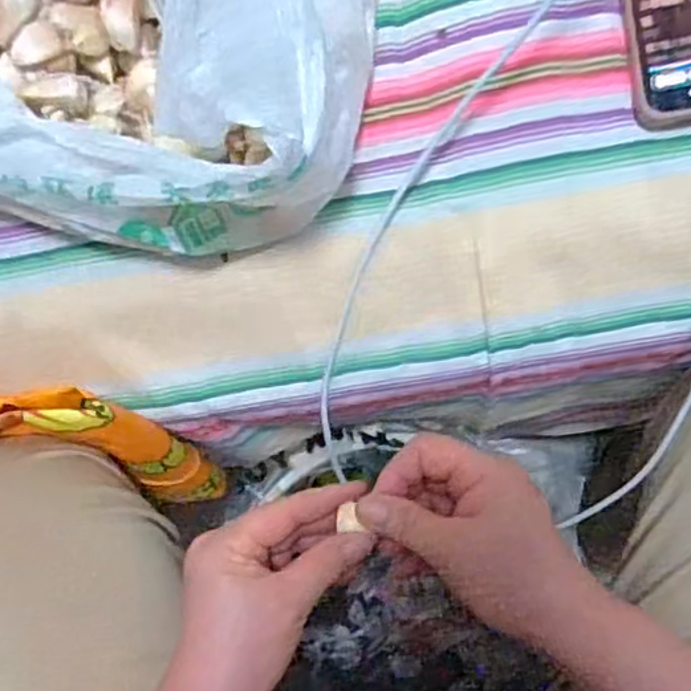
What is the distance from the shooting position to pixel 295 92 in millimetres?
306

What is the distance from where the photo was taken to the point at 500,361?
0.432 metres

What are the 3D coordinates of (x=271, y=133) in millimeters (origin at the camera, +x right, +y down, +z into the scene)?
(-26, -70, 285)

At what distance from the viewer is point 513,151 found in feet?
1.305

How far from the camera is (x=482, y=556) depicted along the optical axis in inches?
13.93

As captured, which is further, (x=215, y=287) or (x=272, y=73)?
(x=215, y=287)

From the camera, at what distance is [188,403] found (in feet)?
1.437

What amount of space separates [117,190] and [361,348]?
151mm

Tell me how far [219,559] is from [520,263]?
213mm

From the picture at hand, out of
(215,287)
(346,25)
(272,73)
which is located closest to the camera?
(272,73)

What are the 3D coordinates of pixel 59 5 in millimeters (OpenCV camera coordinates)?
(-129, -148, 381)

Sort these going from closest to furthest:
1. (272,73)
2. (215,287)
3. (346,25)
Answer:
(272,73) < (346,25) < (215,287)

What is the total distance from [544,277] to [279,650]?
23.2 cm

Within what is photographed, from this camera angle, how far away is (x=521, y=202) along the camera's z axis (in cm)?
40.5

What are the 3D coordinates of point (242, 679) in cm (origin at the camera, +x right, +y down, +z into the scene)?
(-4.8, 15.4, 34.0)

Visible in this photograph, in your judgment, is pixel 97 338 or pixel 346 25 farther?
pixel 97 338

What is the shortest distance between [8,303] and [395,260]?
0.667 ft

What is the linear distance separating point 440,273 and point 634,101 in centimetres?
11.7

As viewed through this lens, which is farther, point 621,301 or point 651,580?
point 621,301

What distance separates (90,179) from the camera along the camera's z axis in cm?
33.9

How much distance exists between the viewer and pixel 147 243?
372 mm

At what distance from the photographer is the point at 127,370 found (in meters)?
0.426

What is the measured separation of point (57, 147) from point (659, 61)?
271 mm
